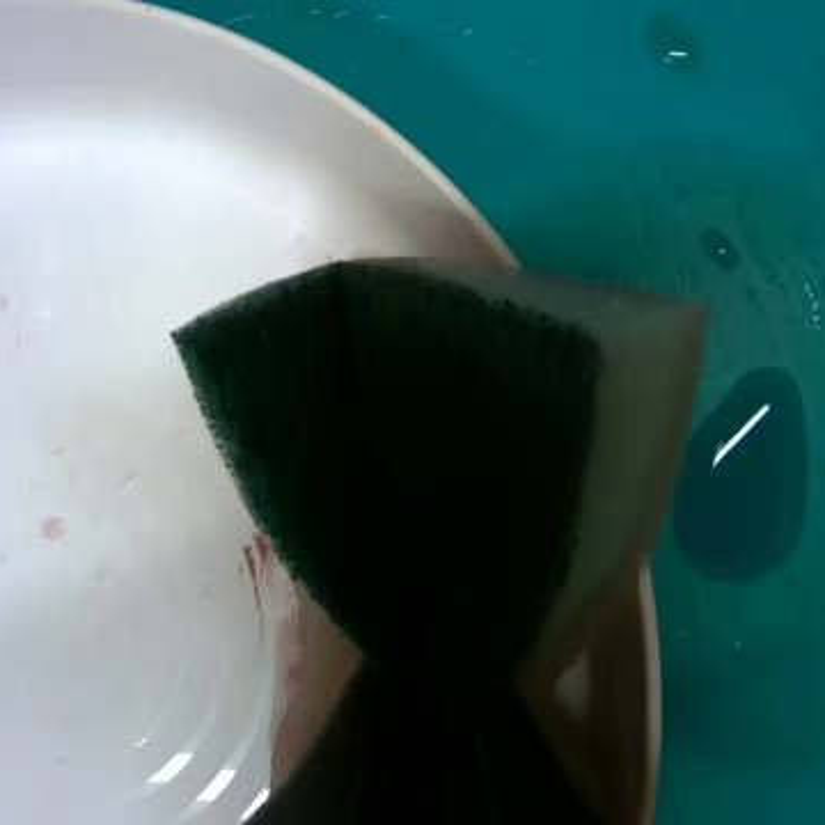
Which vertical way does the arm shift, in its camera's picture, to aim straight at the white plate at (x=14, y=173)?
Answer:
up
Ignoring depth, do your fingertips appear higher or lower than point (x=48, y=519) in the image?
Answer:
lower
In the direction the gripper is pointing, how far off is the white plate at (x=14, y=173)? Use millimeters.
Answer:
52 millimeters
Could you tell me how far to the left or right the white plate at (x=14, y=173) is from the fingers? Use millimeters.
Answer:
left: 67 millimeters
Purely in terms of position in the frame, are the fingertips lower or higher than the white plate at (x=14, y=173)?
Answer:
lower
